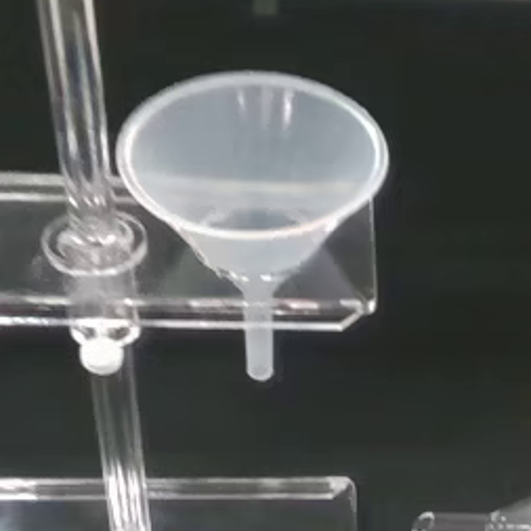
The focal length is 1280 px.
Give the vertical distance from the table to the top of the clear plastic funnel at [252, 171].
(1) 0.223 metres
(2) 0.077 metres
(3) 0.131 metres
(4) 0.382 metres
1
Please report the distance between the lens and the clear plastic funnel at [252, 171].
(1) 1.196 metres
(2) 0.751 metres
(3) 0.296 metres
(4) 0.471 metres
4
